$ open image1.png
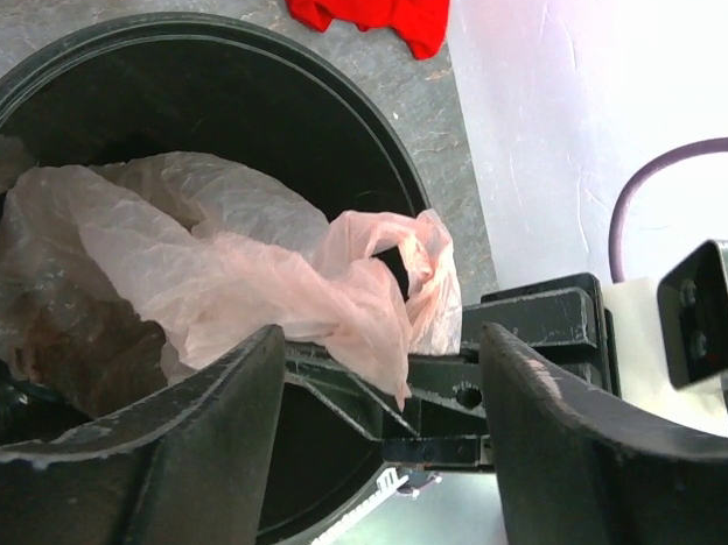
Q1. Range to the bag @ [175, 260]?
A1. Close to 191 millimetres.

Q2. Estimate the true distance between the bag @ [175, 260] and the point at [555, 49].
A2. It's about 661 millimetres.

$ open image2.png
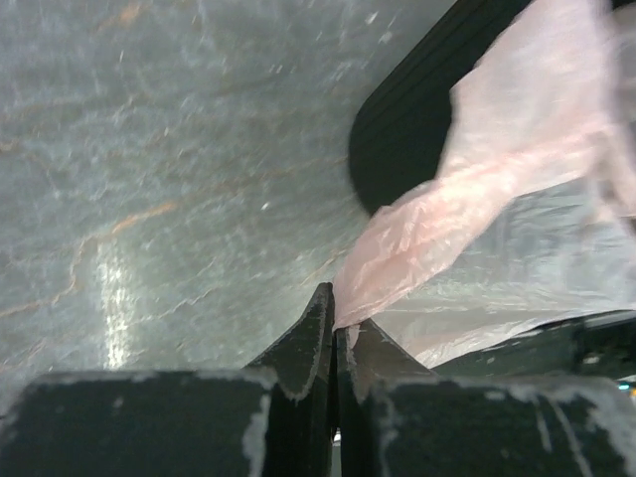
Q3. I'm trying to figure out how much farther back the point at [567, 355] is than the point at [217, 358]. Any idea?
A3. The point at [567, 355] sits 117 millimetres further back.

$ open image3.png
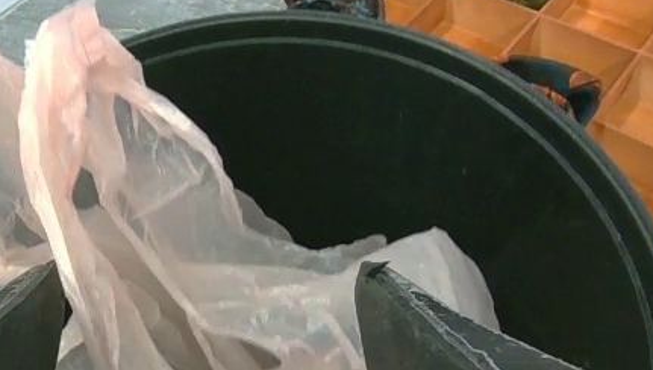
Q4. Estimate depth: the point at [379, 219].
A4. Depth: 305 millimetres.

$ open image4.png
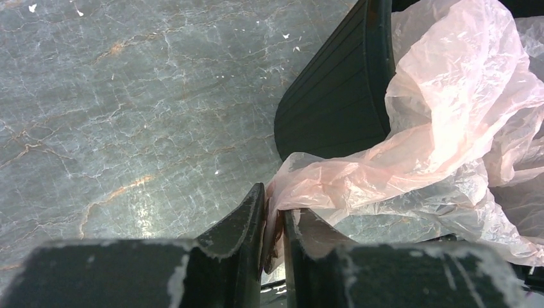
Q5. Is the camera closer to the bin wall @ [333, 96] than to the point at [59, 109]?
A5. yes

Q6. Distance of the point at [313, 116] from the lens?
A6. The depth is 252 millimetres.

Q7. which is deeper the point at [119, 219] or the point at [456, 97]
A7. The point at [119, 219] is further away.

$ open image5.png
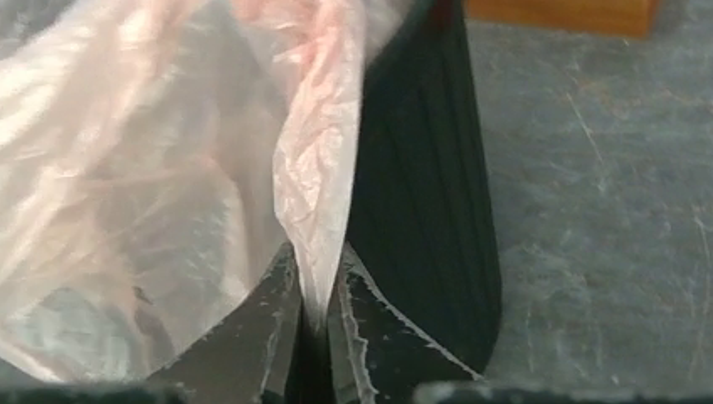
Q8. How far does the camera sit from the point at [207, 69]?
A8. It's about 152 millimetres away.

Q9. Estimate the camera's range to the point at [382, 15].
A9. Looks like 190 millimetres.

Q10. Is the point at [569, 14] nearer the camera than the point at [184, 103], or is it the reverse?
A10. The point at [184, 103], I think.

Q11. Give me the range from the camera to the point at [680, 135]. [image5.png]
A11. I'd say 457 millimetres.

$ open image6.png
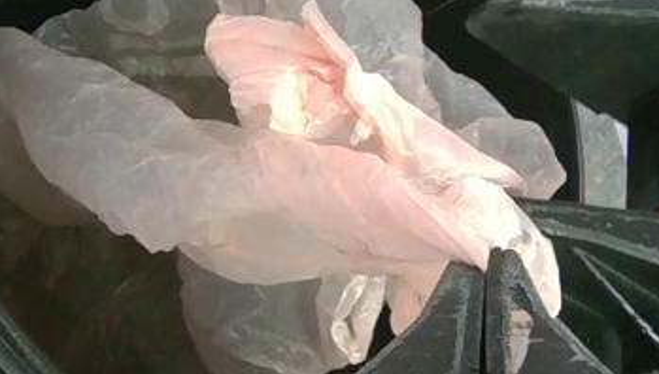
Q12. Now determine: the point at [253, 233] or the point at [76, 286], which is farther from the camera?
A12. The point at [76, 286], by depth.

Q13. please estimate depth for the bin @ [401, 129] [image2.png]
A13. About 306 millimetres.

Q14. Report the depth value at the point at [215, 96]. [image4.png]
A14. Estimated at 378 millimetres.

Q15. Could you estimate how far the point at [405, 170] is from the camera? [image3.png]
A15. The point at [405, 170] sits about 282 millimetres away.

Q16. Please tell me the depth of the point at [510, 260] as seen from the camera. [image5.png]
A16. 444 millimetres or so.

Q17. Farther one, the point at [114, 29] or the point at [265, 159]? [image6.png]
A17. The point at [114, 29] is the farther one.

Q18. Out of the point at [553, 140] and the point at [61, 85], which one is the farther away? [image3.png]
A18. The point at [553, 140] is the more distant one.

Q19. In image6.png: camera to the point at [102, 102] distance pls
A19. It's about 230 millimetres away.

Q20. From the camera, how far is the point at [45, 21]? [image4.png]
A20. Maybe 325 millimetres.

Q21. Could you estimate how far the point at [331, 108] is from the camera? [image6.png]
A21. It's 193 millimetres away.

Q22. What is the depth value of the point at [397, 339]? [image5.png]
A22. About 92 millimetres from the camera.

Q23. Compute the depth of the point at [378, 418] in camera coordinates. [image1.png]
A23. Roughly 214 millimetres.

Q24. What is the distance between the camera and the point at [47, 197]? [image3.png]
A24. Roughly 131 millimetres from the viewpoint.

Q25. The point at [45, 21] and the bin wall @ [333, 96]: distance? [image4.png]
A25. That's roughly 356 millimetres.

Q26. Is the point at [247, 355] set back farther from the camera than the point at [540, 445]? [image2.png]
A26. yes

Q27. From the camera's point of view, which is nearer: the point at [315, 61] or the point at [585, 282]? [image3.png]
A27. the point at [585, 282]

